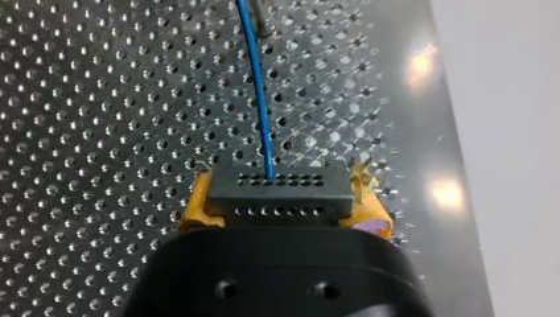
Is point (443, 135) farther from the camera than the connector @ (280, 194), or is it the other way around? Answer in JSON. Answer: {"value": "point (443, 135)"}
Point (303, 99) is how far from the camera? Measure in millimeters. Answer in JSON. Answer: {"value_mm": 318}
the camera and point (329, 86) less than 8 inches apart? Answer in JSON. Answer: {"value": false}
